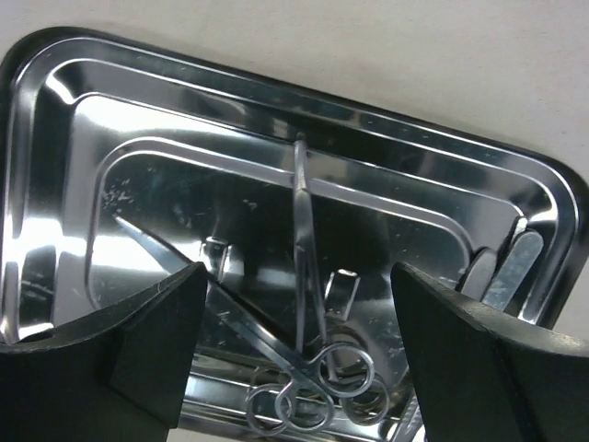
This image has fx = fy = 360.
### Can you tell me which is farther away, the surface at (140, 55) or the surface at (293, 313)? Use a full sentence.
Between the surface at (140, 55) and the surface at (293, 313), the object deeper in the scene is the surface at (293, 313).

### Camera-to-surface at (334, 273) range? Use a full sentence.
The distance between the lens and the surface at (334, 273) is 16.1 centimetres.

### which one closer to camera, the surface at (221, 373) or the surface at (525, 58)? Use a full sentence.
Comparing the surface at (221, 373) and the surface at (525, 58), the smaller distance from the camera belongs to the surface at (525, 58).

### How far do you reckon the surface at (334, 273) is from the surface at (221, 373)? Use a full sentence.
The surface at (221, 373) lies at a distance from the surface at (334, 273) of about 7.3 centimetres.

